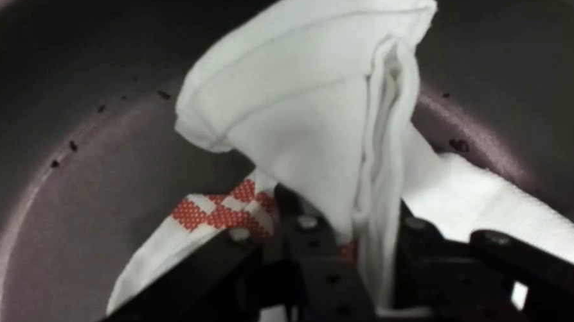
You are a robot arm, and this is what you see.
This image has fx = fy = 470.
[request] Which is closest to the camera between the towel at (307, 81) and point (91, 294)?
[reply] the towel at (307, 81)
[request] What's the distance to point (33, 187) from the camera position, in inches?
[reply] approximately 7.1 inches
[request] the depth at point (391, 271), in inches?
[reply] approximately 5.3 inches
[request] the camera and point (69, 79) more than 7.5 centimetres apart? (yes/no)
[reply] yes
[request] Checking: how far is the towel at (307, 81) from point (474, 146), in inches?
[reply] approximately 3.6 inches
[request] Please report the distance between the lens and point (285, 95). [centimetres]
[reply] approximately 14.2 centimetres
